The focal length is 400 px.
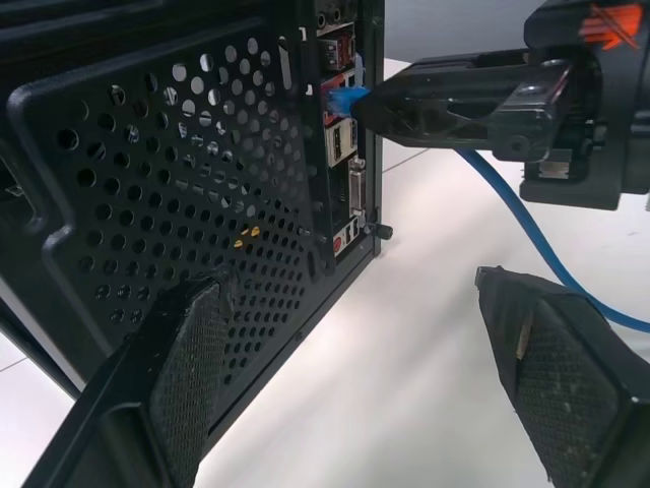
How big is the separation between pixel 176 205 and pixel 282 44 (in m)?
0.07

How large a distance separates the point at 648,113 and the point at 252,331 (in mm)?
168

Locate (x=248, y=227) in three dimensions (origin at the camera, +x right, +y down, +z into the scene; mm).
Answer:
(-32, -8, 168)

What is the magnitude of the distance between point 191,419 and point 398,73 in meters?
0.14

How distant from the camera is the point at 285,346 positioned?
22.1 centimetres

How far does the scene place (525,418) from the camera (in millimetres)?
79

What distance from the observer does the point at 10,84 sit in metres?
0.09

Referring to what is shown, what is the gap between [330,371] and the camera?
0.22m

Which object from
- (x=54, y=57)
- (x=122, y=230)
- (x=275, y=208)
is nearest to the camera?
(x=54, y=57)

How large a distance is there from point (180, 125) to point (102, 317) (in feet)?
0.21

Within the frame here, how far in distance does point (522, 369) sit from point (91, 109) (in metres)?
0.12

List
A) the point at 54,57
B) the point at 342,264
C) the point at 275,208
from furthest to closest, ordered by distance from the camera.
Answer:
1. the point at 342,264
2. the point at 275,208
3. the point at 54,57

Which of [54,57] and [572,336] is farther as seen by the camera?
[54,57]

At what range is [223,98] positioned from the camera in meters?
0.14

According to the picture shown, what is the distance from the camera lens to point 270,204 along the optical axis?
177 millimetres

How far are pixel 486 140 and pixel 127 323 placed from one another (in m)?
0.13

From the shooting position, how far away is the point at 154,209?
0.418ft

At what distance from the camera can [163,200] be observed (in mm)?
129

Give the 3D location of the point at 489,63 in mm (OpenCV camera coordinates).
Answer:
(59, -65, 142)

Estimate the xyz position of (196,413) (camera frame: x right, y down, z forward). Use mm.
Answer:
(-24, 32, 75)

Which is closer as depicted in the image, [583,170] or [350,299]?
[583,170]

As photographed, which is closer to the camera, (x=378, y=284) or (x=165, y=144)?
(x=165, y=144)

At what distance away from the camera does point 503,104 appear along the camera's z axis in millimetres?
107
